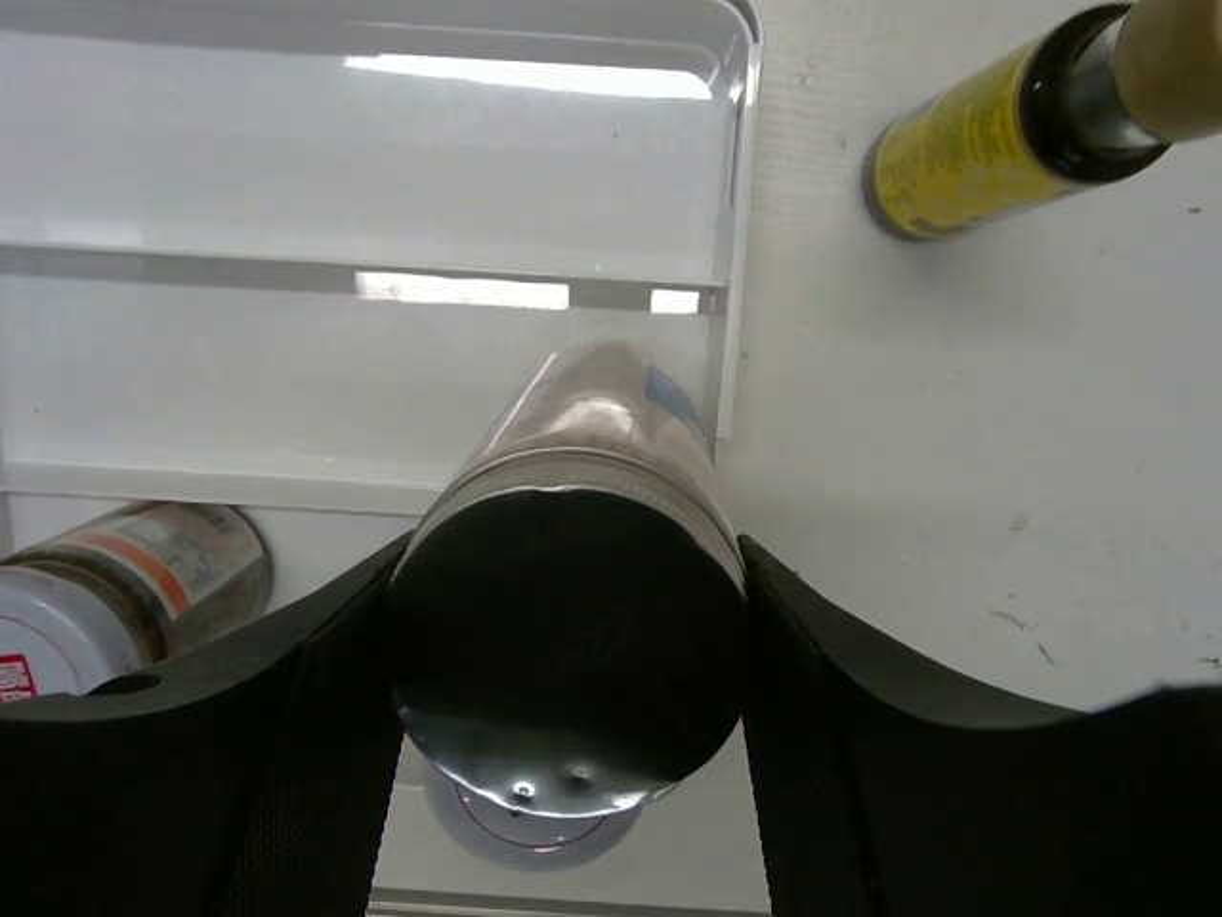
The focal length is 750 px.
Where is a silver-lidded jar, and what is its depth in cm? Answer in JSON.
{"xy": [569, 606], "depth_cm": 10.8}
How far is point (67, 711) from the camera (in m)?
0.06
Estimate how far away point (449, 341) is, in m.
0.27
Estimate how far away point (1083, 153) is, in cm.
15.8
